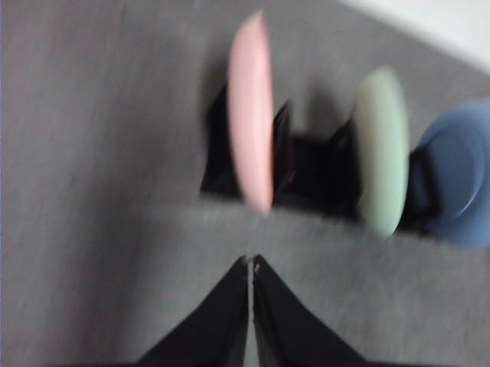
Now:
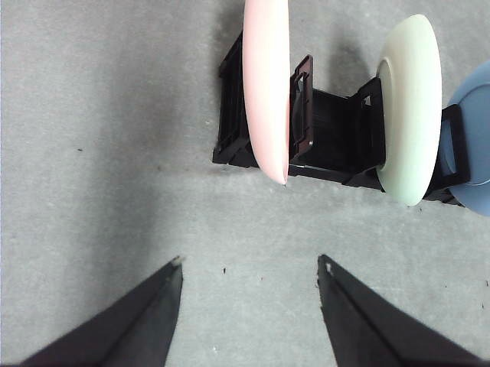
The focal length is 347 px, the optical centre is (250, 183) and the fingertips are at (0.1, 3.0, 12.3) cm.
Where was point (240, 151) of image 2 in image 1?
[226, 183]
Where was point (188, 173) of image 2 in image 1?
[177, 202]
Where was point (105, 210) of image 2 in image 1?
[96, 235]
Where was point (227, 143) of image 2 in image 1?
[215, 175]
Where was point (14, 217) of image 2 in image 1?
[7, 241]
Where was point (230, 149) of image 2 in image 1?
[218, 181]
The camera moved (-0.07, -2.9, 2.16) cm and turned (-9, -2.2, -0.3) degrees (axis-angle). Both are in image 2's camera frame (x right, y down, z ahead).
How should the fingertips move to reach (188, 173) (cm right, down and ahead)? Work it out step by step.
Same point in image 1: (177, 202)
Lens distortion: small
With the camera's turn undone = (177, 202) rotated by (9, 2.2, 0.3) degrees = (191, 147)
Parallax in y = 147 - 173 = -26 px
Pixels from centre = 147 - 183 = -36 px
Depth = (focal length · move down - pixels from centre · move ahead) / parallax = (347 · (-2.9) - (-36) · 2.16) / (-26) = (-1006.3 - (-77.76)) / (-26) = -928.54 / (-26) = 35.7 cm
Right of the camera = (x - centre x) · depth / focal length = (188 - 250) · 35.7 / 347 = -6.4 cm
Down from the camera = (y - centre y) · depth / focal length = (173 - 183) · 35.7 / 347 = -1.0 cm
From the fingertips = (right, down, depth) - fingertips = (-6.4, -1.0, 35.7) - (0.1, 3.0, 12.3) = (-6.5, -4.0, 23.4) cm
Is that point where the fingertips would close? no
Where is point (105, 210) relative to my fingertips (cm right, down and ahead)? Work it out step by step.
Same point in image 1: (96, 235)
Lens distortion: small
With the camera's turn undone = (96, 235) rotated by (9, 2.2, 0.3) degrees = (113, 179)
Parallax in y = 179 - 210 = -31 px
Pixels from centre = 179 - 183 = -4 px
Depth = (focal length · move down - pixels from centre · move ahead) / parallax = (347 · (-2.9) - (-4) · 2.16) / (-31) = (-1006.3 - (-8.64)) / (-31) = -997.66 / (-31) = 32.2 cm
Right of the camera = (x - centre x) · depth / focal length = (105 - 250) · 32.2 / 347 = -13.5 cm
Down from the camera = (y - centre y) · depth / focal length = (210 - 183) · 32.2 / 347 = 2.5 cm
From the fingertips = (right, down, depth) - fingertips = (-13.5, 2.5, 32.2) - (0.1, 3.0, 12.3) = (-13.6, -0.5, 19.9) cm
Is that point where the fingertips would close? no
